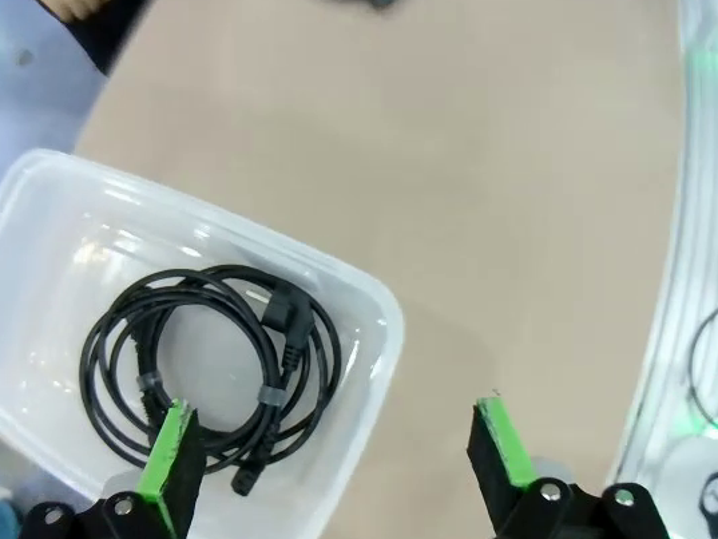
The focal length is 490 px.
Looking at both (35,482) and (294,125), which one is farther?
(35,482)

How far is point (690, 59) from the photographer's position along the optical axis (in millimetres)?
608

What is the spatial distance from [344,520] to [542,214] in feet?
1.040

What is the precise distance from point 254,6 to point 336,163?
0.207 m

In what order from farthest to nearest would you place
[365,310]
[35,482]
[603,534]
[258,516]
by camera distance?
[35,482] → [258,516] → [365,310] → [603,534]

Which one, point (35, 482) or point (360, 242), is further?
point (35, 482)

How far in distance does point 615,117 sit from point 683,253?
0.840 ft

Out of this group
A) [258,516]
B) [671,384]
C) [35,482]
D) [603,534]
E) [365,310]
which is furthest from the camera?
[35,482]

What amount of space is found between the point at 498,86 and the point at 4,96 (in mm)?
1845

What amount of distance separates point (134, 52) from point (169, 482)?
48.8 centimetres

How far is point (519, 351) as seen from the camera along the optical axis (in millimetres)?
394

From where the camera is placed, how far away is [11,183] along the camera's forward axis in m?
0.304

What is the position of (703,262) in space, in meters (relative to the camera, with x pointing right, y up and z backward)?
(0.481, 0.014, -0.556)

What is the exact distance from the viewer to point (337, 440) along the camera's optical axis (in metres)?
0.378

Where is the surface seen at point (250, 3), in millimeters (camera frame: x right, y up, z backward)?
(-111, 284, -453)

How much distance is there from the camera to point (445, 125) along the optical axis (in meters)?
0.429

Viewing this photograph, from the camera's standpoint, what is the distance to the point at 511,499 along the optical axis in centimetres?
9.9

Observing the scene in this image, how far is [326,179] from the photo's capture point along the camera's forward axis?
420 mm

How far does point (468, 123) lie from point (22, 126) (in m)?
1.665

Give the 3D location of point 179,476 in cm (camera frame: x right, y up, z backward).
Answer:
(-4.6, -5.3, -11.0)

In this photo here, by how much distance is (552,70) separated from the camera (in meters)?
0.440

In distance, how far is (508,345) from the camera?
1.295 feet

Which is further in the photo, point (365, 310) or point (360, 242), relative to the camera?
point (360, 242)
